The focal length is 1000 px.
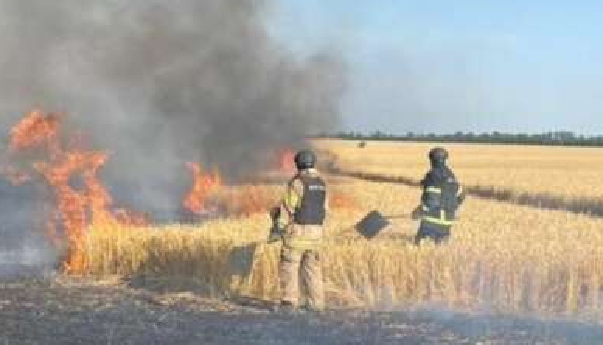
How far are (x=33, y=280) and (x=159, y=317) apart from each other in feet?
11.3

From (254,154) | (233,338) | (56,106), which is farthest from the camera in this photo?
(254,154)

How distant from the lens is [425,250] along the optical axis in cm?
1312

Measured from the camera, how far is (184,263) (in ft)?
47.8

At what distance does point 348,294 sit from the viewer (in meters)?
13.0

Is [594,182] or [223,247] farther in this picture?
[594,182]

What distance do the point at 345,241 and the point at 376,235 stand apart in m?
1.48

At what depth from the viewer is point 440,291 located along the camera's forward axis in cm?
1285

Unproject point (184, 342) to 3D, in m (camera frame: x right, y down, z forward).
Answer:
(-1.22, 1.76, 10.42)

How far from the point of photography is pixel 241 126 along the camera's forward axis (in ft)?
92.4

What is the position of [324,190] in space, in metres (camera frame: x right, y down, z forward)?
(0.27, 0.22, 12.23)

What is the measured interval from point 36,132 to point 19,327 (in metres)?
6.93

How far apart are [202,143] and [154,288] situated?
47.2ft

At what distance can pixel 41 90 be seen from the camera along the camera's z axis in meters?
21.4

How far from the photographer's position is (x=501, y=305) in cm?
1247

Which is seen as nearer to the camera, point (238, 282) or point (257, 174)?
point (238, 282)

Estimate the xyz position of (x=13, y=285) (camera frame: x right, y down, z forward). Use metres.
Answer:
(-4.07, 1.59, 14.05)

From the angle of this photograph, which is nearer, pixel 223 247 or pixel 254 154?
pixel 223 247

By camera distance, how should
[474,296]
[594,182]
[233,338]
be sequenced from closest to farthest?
[233,338] → [474,296] → [594,182]

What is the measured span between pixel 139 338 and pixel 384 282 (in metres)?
3.70

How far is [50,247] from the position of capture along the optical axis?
18.0m

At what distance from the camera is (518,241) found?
1432cm

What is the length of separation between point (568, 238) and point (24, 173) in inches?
426
